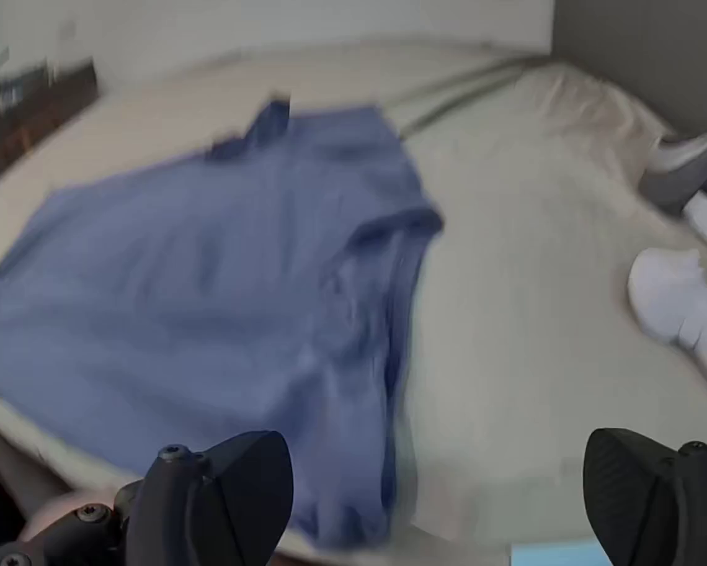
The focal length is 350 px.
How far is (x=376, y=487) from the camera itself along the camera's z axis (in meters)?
0.147

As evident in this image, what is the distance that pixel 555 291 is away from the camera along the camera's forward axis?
0.223 meters

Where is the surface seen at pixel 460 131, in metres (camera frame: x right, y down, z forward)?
(0.133, -0.200, 0.419)

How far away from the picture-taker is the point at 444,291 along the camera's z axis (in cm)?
23.9

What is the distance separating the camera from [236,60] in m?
1.075

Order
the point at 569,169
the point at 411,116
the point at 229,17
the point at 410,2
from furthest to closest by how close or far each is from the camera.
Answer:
the point at 229,17, the point at 410,2, the point at 411,116, the point at 569,169

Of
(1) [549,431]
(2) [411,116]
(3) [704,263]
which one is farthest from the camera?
(2) [411,116]

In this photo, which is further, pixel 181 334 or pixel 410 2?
pixel 410 2

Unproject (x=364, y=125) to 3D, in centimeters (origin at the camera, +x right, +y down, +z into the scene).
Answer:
(0.8, -20.1, 42.6)

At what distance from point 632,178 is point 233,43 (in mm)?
1582

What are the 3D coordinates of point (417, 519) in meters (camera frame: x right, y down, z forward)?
(0.025, 0.116, 0.147)

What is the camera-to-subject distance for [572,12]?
2.431 ft

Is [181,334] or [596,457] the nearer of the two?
[596,457]

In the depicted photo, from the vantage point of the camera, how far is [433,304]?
233 millimetres

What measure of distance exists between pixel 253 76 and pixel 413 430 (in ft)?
3.108

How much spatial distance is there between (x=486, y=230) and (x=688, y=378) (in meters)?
0.199

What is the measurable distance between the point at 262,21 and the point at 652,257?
62.20 inches

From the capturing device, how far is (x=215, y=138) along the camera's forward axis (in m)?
0.505

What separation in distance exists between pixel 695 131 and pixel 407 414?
603 millimetres

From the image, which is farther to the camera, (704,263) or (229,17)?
(229,17)

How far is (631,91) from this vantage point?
508 mm

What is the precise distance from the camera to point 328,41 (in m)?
1.122

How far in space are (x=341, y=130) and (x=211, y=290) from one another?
263mm
